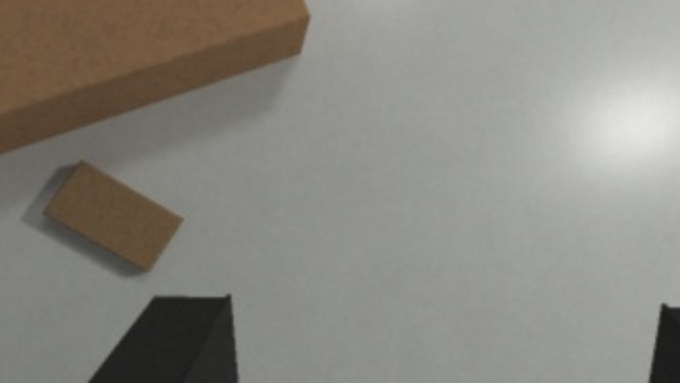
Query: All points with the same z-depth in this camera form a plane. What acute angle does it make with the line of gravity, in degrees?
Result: 79
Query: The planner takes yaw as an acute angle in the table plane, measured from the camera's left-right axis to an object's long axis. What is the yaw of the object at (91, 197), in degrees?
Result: 30
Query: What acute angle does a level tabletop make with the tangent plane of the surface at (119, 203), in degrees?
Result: 0
